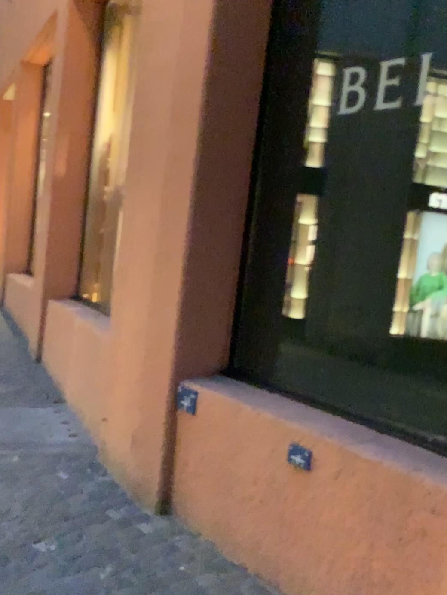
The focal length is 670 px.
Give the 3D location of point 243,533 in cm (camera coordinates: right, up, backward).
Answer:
(8, -95, -270)

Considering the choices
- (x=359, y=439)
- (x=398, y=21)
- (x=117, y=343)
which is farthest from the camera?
(x=117, y=343)

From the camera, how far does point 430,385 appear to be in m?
2.36

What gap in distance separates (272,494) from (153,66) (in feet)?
7.23

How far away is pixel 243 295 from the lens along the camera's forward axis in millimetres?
3222

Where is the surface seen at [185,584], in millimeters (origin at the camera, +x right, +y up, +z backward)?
(-144, -1085, -2512)

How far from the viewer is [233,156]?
3.12 metres

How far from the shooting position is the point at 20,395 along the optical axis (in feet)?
16.2

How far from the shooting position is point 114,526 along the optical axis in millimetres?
2957

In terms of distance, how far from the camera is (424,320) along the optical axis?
2.39 metres

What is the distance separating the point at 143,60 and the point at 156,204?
2.98 feet

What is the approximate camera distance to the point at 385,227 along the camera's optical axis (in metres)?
2.56

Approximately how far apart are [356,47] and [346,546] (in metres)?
1.92

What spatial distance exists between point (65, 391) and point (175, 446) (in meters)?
2.06

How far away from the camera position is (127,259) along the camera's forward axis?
11.3 ft

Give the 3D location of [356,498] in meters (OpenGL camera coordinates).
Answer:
(0.44, -0.67, -2.22)

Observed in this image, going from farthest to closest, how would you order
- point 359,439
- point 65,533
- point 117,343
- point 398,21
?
point 117,343, point 65,533, point 398,21, point 359,439

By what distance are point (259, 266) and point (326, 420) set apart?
3.00 feet

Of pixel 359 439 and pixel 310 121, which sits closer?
pixel 359 439

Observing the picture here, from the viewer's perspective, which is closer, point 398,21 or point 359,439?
point 359,439

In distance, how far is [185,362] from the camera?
3.13 meters

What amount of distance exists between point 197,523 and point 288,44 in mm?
2176

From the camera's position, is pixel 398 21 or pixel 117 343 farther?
pixel 117 343
